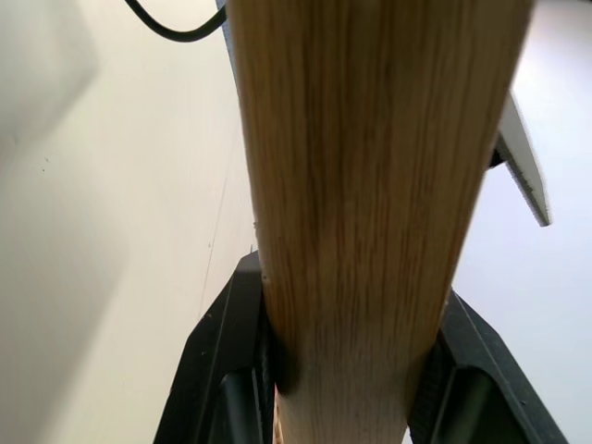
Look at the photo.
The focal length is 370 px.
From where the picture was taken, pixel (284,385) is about 75 millimeters away.
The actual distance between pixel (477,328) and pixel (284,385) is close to 39 millimeters.
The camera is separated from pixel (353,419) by 74 millimeters.
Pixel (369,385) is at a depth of 66 millimeters.
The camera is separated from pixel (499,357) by 62 millimeters.
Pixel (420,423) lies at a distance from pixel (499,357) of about 21 millimeters.
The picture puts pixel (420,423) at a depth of 71 millimeters.
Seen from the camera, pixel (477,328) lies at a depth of 68 millimeters.
